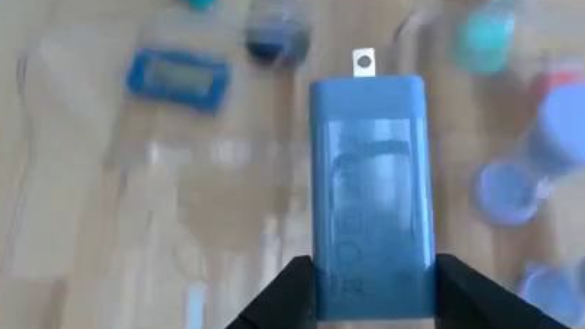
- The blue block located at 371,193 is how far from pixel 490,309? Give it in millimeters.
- It's about 35 millimeters.
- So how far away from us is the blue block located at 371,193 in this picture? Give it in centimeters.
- Roughly 9.9 centimeters from the viewpoint.
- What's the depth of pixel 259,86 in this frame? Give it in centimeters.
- The camera is 34.2 centimeters from pixel 259,86.
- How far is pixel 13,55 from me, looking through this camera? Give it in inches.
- Its depth is about 13.9 inches.
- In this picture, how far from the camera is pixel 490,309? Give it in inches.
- It's roughly 2.8 inches from the lens.
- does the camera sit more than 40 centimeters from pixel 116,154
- no
